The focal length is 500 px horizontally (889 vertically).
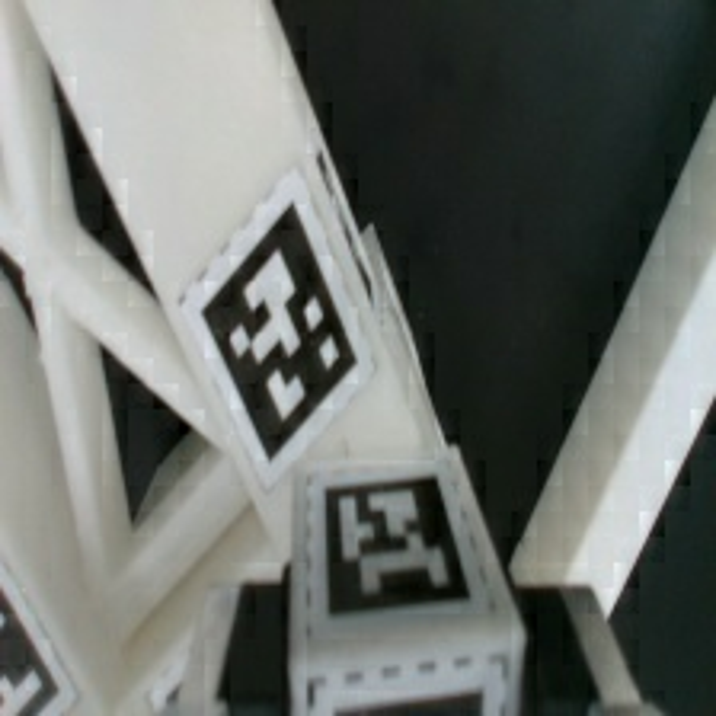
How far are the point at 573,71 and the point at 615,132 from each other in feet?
0.068

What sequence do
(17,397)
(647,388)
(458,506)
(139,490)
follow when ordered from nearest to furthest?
(458,506) < (17,397) < (647,388) < (139,490)

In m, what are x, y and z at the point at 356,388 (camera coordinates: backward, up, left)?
(-0.091, -0.004, 0.001)

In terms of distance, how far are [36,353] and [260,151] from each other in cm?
6.2

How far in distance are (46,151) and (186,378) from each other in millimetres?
32

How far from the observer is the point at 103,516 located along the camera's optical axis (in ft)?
0.343

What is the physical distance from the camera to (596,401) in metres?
0.195

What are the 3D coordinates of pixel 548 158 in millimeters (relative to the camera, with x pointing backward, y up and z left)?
(-185, 40, -67)

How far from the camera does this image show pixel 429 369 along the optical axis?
0.647 ft

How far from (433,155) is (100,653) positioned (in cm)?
13.5

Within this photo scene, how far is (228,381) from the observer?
9.0 centimetres

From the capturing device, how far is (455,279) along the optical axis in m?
0.191

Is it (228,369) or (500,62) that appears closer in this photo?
(228,369)

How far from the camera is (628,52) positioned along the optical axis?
0.179 meters

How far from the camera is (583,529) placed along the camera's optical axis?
0.182 meters

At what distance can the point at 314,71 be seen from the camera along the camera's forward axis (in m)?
0.176

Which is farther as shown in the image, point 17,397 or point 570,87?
point 570,87

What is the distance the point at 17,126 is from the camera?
0.083 m

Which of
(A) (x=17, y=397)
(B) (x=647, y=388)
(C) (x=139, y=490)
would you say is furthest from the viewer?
(C) (x=139, y=490)

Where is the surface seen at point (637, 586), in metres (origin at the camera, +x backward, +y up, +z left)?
(-0.218, -0.057, -0.118)

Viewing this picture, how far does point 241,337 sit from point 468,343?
0.407 ft

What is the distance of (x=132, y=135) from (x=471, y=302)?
136mm

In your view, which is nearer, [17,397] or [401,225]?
[17,397]
